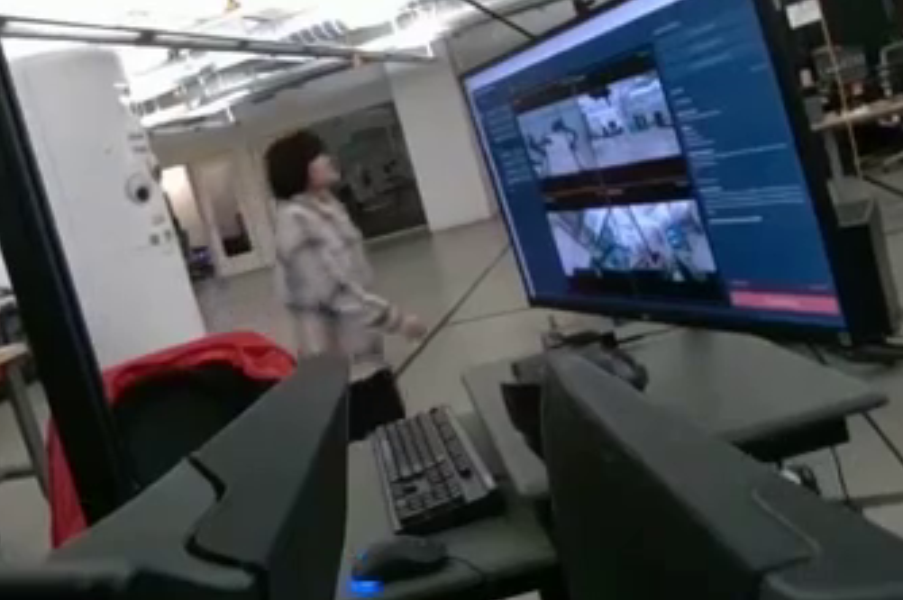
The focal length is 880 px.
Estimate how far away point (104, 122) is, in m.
4.72
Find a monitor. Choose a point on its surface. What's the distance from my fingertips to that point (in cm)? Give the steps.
Where the fingertips would meet: at (448, 386), depth ≈ 10.9 cm
Monitor: at (652, 158), depth ≈ 109.1 cm
Ahead = object depth - fingertip depth = 109.1 - 10.9 = 98.2 cm
Right of the fingertips ≈ 35.0 cm
Down from the fingertips ≈ -11.7 cm
Distance = √(ahead² + right² + down²) = √(98.2² + 35.0² + (-11.7)²) = 104.9 cm
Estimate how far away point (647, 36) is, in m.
1.02
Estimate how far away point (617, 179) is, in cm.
117.7
